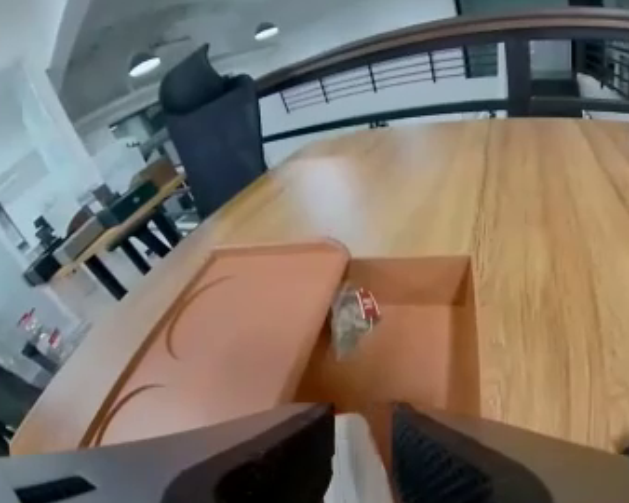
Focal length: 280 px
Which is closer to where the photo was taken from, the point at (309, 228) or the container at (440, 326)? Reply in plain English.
Looking at the point at (309, 228) and the container at (440, 326), what sits nearer the lens is the container at (440, 326).
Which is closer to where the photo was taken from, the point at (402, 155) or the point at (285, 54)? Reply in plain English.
Looking at the point at (402, 155) and the point at (285, 54), what sits nearer the lens is the point at (402, 155).
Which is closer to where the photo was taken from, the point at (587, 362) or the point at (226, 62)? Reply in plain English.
Looking at the point at (587, 362) and the point at (226, 62), what sits nearer the lens is the point at (587, 362).
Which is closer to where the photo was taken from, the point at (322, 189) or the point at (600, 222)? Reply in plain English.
Looking at the point at (322, 189) and the point at (600, 222), what sits nearer the lens is the point at (600, 222).
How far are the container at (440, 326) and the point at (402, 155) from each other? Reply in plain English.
A straight line from the container at (440, 326) to the point at (402, 155) would be 0.421 m long.
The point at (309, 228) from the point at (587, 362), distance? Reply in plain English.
The segment joining the point at (309, 228) and the point at (587, 362) has a length of 0.387 m.
